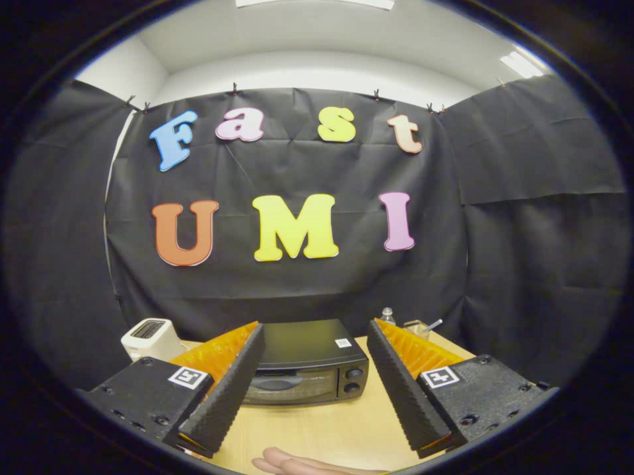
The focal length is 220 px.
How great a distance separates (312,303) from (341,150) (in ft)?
2.707

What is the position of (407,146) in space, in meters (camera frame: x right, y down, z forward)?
(0.507, -0.597, 1.041)

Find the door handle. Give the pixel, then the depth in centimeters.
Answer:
(276,382), 31.1 centimeters

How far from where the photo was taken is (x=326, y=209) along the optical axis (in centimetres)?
92.1

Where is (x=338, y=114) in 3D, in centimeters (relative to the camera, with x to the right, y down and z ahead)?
(11.5, -78.0, 100.6)

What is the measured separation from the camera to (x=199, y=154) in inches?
32.96

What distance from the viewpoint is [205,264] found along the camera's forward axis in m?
0.783

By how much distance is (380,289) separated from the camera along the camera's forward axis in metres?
0.902

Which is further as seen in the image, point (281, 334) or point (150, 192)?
point (150, 192)

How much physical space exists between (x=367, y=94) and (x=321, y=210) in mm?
999

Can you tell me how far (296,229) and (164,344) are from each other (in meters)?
0.695

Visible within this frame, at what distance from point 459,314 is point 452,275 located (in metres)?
0.277

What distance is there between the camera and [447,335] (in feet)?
3.029

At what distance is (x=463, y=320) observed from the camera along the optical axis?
0.924m

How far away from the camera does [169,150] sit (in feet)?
2.633

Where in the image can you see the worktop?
(313, 429)

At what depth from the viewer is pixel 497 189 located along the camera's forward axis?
0.771 meters

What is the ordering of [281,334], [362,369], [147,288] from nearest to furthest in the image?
[362,369]
[281,334]
[147,288]

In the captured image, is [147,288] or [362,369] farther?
[147,288]
